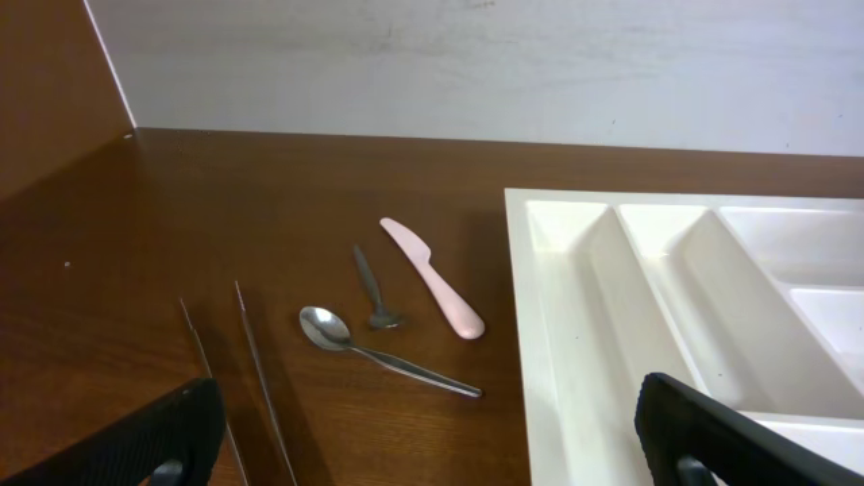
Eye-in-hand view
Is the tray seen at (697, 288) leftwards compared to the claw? No.
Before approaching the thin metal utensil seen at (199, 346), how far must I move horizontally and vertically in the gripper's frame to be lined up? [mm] 171 millimeters left / 134 millimeters down.
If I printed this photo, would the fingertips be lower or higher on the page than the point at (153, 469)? Higher.
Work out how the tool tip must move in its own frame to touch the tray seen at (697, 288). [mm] 219 millimeters right / 120 millimeters down / 239 millimeters forward.
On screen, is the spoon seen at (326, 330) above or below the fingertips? Above.
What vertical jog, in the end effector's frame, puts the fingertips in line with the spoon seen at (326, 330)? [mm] 129 millimeters down.
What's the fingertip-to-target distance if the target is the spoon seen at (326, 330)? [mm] 247 millimeters.
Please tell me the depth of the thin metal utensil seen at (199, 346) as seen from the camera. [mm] 317 millimeters.
